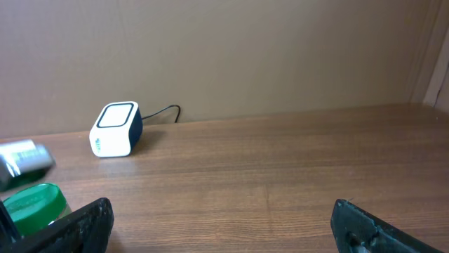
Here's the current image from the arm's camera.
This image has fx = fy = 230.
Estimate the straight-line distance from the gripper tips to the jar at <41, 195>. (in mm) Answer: 261 mm
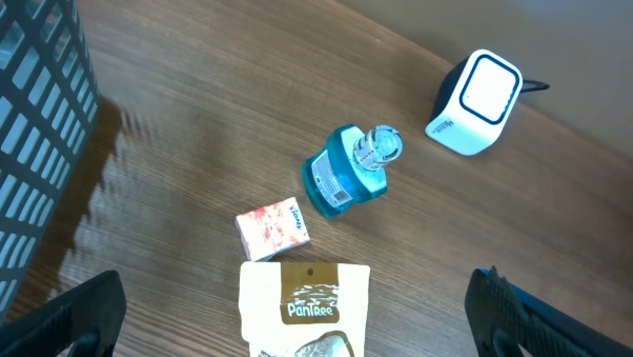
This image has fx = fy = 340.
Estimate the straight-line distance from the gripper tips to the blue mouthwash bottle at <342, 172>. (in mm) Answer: 234 mm
